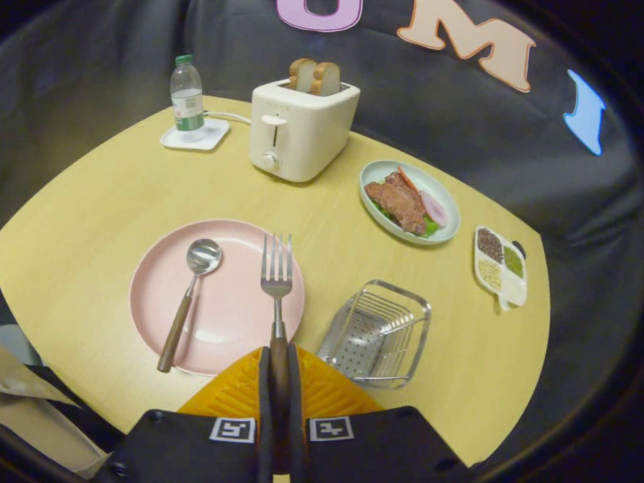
Measured from the camera, the pink plate located at (238, 325) is 26.1 centimeters away.
The z-distance from the camera to the spoon located at (190, 295) is 25.1 centimeters.
Of the fork located at (276, 286) and the point at (446, 204), the one nearer the lens is the fork located at (276, 286).
The point at (75, 208) lies at roughly 30.3 centimeters from the camera.
The camera sees the point at (296, 404) at a depth of 7.9 centimeters.
Of the point at (245, 429) and the point at (117, 239), the camera is closer to the point at (245, 429).
